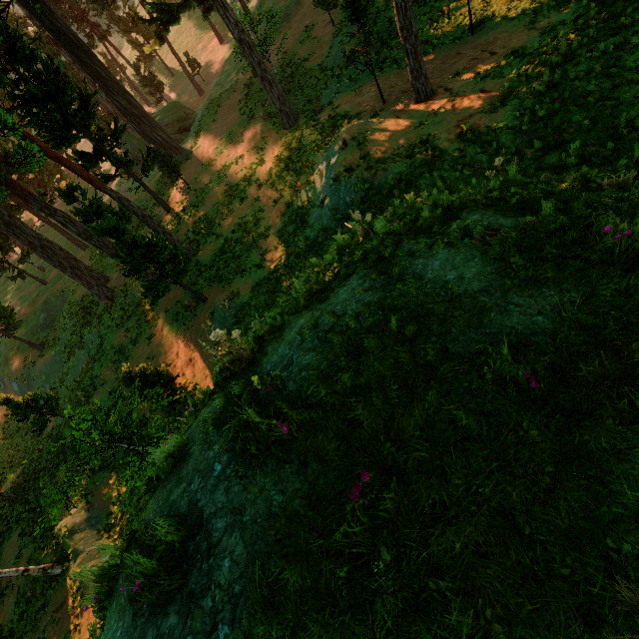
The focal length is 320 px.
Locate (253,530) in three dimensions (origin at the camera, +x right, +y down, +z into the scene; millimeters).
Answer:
(-550, 1748, 2645)

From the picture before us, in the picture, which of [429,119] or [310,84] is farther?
[310,84]

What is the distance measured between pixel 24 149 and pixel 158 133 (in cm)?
1571

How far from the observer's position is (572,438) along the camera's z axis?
209cm

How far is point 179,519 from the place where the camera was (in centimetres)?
299

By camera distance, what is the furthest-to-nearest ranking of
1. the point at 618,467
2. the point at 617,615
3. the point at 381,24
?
the point at 381,24, the point at 618,467, the point at 617,615

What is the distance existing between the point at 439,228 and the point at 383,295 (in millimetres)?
2013

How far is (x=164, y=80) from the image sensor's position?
52.4 metres

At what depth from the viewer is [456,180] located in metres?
10.1

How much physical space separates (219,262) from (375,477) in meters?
18.5

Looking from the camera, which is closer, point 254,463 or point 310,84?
point 254,463

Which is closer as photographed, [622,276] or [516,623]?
[516,623]

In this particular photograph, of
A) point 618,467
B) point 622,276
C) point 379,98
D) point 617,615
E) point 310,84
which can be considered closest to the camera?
point 617,615

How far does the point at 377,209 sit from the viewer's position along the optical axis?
12.0 m

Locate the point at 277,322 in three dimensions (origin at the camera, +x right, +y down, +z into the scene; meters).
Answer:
(-0.69, 0.06, 5.22)

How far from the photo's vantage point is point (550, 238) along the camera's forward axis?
3.45m

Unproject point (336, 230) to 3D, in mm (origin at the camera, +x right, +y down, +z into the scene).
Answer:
(714, -3649, 13047)

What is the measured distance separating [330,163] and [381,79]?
24.8ft

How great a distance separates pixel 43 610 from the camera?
12.6m

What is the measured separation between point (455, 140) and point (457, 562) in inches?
486

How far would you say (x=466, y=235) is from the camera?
436cm

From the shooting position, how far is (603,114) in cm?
795

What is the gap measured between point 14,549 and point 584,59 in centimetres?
3010
